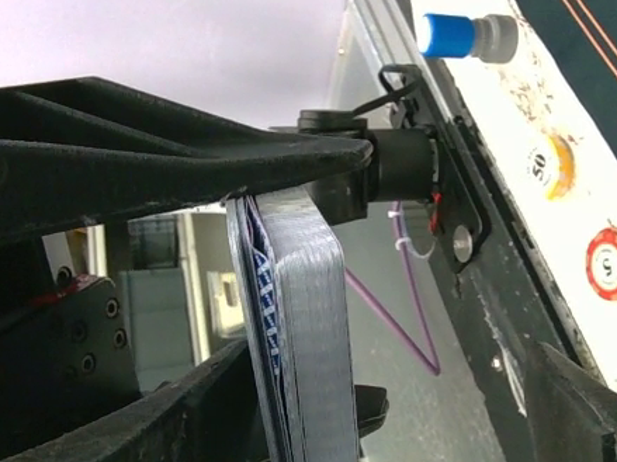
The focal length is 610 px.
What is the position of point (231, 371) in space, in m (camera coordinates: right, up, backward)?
(-0.015, -0.029, -0.126)

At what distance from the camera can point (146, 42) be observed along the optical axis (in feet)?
2.407

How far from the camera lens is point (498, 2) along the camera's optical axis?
1.393ft

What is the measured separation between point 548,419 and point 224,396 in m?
0.063

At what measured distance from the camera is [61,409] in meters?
0.167

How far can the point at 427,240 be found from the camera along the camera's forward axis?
22.19 inches

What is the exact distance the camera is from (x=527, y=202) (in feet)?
1.331

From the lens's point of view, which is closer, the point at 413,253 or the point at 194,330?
the point at 413,253

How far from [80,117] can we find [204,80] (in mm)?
665

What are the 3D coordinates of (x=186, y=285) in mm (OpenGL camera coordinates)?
(-450, -213, -2419)

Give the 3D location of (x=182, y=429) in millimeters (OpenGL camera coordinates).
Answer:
(-20, -32, -100)

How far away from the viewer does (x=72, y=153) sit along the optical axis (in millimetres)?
119

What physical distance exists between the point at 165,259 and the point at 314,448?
2.415 meters

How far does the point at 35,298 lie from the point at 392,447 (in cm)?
61.8

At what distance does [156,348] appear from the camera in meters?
2.279

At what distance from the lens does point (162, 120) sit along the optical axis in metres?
0.162

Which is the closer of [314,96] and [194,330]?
[314,96]

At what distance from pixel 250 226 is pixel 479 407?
0.429 m

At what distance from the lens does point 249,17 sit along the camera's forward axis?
730mm

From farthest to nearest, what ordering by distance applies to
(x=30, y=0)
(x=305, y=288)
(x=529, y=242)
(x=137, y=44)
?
(x=137, y=44)
(x=30, y=0)
(x=529, y=242)
(x=305, y=288)

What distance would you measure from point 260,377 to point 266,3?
0.671m

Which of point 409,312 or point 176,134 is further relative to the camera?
point 409,312

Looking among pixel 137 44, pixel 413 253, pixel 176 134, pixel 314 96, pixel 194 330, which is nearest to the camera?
pixel 176 134
